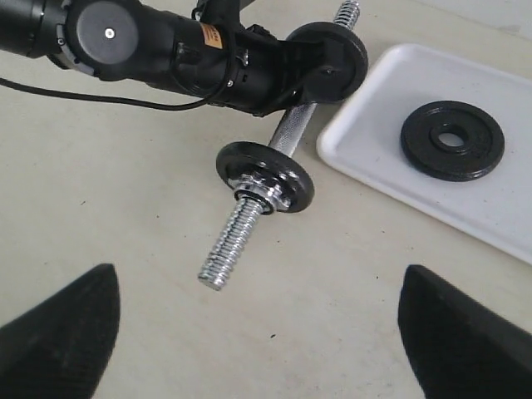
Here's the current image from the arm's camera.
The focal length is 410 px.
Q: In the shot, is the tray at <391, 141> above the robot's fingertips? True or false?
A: True
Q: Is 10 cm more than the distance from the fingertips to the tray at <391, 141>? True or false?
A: False
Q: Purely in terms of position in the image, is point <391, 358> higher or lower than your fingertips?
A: Lower
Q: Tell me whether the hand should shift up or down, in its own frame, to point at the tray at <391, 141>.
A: Down
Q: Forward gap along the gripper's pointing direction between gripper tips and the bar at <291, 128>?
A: 26.7 cm
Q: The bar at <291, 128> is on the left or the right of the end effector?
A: Right
